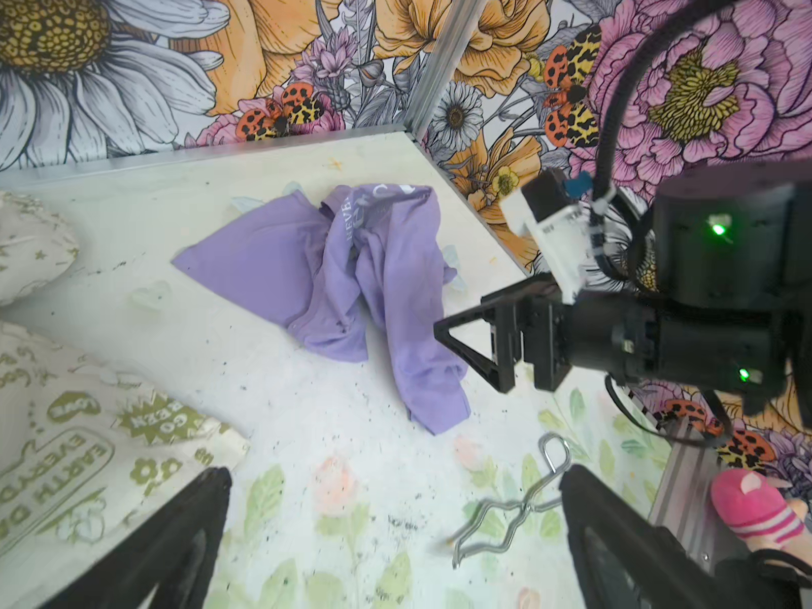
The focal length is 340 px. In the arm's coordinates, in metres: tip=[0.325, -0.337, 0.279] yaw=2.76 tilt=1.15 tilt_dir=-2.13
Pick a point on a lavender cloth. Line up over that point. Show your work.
Lavender cloth: at (278, 263)
Where the gripper would land: (281, 546)
Offset right in the image ≈ -0.057 m
Offset up in the image ≈ 0.273 m
Image right, in the arm's axes = (cos(yaw), sin(yaw)) = (cos(2.76), sin(2.76)) = (-0.928, 0.372)
Image up, in the arm's axes = (-sin(yaw), cos(yaw)) = (-0.372, -0.928)
Move = offset right × image right + offset up × image up = -0.057 × (-0.928, 0.372) + 0.273 × (-0.372, -0.928) = (-0.049, -0.275) m
Goal = tip + move = (0.325, -0.337) + (-0.049, -0.275) = (0.276, -0.612) m
Length of the move = √((-0.049)² + (-0.275)²) = 0.279 m
Lined up already (within 0.02 m)? 0.279 ≥ 0.02, so no
